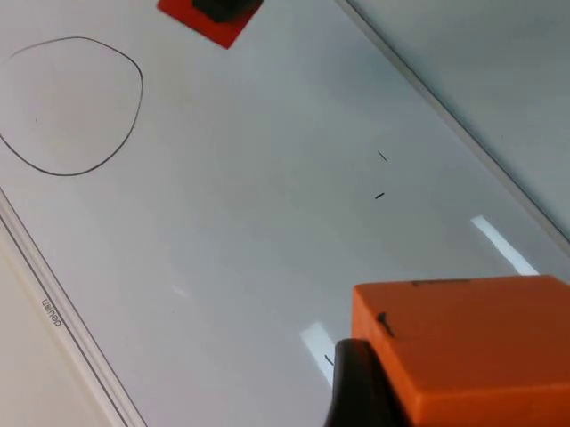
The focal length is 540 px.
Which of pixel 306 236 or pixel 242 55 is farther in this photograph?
pixel 242 55

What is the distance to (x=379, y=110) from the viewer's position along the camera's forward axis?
1.685ft

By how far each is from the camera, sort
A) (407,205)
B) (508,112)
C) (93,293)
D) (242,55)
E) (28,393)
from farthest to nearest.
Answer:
(508,112)
(242,55)
(407,205)
(93,293)
(28,393)

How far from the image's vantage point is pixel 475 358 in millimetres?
93

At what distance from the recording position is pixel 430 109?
0.526 m

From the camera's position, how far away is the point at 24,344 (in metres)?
0.370

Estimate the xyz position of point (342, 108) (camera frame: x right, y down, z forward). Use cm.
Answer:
(5.0, -10.7, 50.7)

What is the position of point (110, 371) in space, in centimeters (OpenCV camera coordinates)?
(-11.9, 10.0, 37.0)

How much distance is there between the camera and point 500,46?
0.593 meters

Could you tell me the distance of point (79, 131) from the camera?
1.458 ft

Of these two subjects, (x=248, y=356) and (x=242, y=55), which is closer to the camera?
(x=248, y=356)

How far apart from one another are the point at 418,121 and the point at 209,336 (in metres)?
0.281

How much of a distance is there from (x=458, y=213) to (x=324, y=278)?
0.140 meters

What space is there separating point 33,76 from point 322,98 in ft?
0.817

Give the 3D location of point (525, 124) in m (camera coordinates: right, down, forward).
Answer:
(0.235, -0.098, 0.547)

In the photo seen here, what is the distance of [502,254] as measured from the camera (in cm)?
46.6

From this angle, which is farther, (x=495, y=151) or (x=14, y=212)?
(x=495, y=151)

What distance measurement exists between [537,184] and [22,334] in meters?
0.451

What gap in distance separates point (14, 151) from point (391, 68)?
348 mm

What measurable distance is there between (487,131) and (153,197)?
1.068ft

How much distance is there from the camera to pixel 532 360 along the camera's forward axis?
0.093 metres

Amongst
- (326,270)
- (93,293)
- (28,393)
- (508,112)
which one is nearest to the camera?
(28,393)

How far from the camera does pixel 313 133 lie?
1.597 ft
